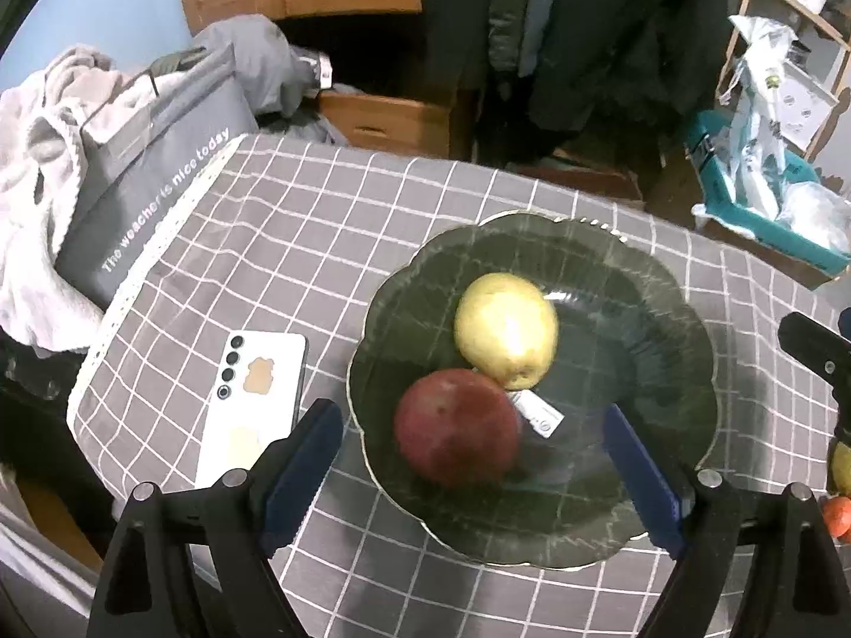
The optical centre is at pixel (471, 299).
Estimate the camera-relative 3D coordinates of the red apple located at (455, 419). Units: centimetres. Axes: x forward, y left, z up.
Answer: [18.1, 0.8, -6.1]
